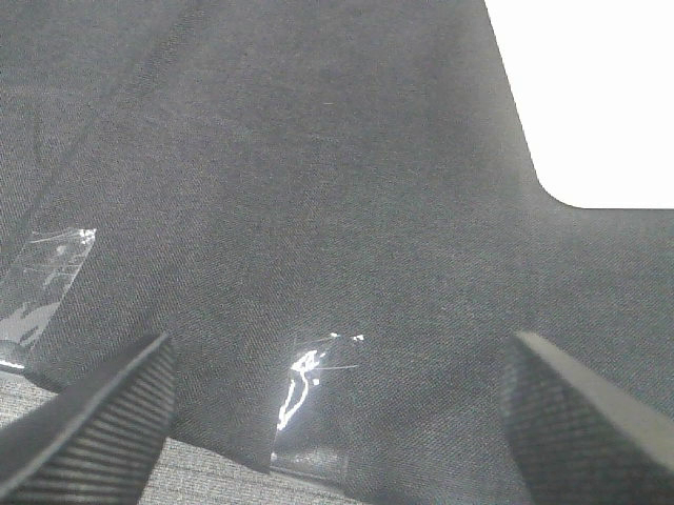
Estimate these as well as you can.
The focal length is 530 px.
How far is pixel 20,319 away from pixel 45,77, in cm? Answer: Best guess: 25.2 cm.
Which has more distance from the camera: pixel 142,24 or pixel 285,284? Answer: Pixel 142,24.
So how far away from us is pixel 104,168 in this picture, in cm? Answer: 43.4 cm from the camera.
